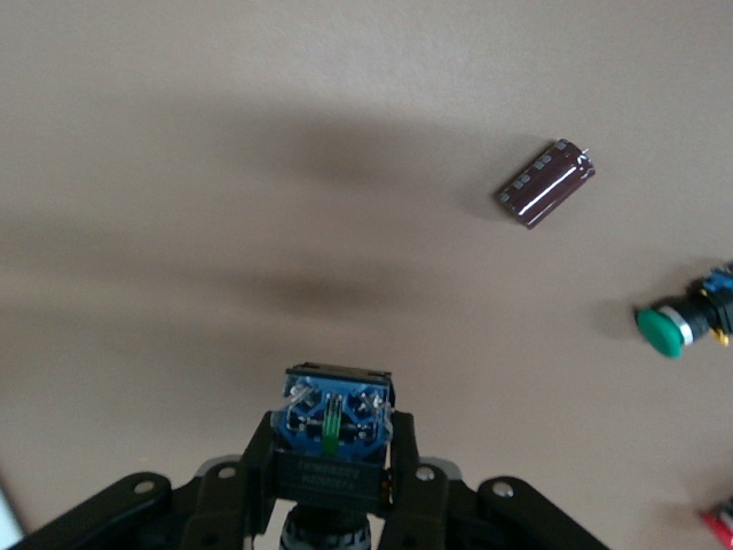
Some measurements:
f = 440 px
[request] Distance, the button near [336, 418] to the glossy ribbed capacitor near [544, 185]?
1) 0.20 m
2) 0.61 m
3) 1.06 m
4) 0.35 m
[reply] 1
[request] Which lies at a shorter distance from the camera: the glossy ribbed capacitor near [544, 185] or the button near [336, 418]?
1) the glossy ribbed capacitor
2) the button
[reply] 2
[request] Estimate how far from the lens pixel [312, 257] is.
1) 0.54 m
2) 0.31 m
[reply] 2
[request] what depth is pixel [87, 144] at
1) 0.28 m
2) 0.20 m
[reply] 1
